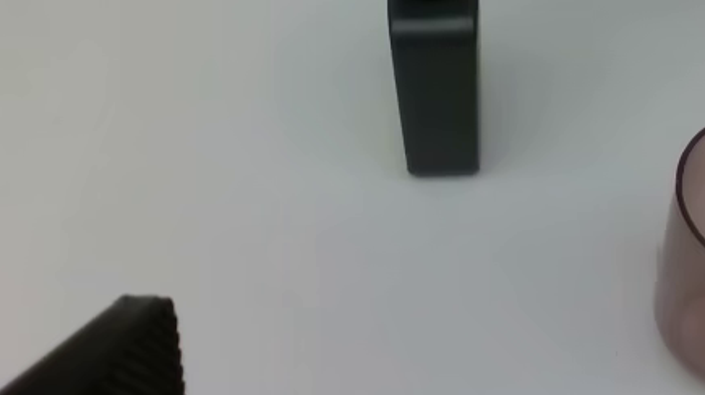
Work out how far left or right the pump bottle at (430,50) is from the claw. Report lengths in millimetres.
Left 16 millimetres
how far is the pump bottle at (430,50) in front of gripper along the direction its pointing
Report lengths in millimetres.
232 millimetres
